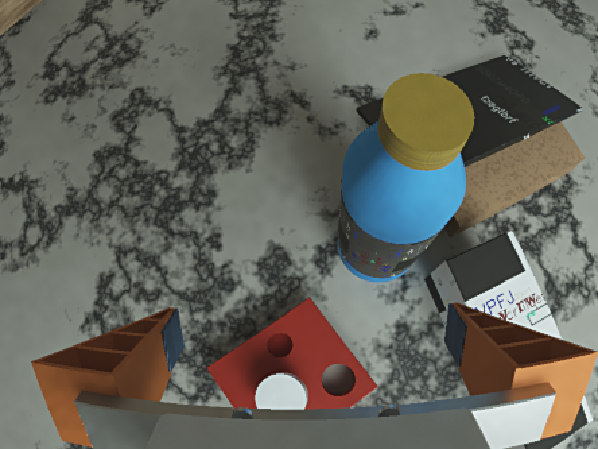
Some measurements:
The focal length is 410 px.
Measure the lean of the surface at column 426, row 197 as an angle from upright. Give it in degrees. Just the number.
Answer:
24
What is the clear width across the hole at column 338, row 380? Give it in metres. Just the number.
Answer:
0.019
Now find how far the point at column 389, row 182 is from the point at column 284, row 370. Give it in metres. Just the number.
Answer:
0.136
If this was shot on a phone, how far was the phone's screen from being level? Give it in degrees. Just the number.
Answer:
19
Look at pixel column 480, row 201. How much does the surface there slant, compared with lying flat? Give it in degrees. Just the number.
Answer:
0
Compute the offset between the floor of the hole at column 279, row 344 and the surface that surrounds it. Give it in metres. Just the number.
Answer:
0.008
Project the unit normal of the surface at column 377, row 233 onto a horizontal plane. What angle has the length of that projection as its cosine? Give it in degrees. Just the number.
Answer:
1
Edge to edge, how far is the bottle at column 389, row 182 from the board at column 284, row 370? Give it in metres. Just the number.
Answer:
0.030
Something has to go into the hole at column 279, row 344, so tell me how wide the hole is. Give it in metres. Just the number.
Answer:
0.015
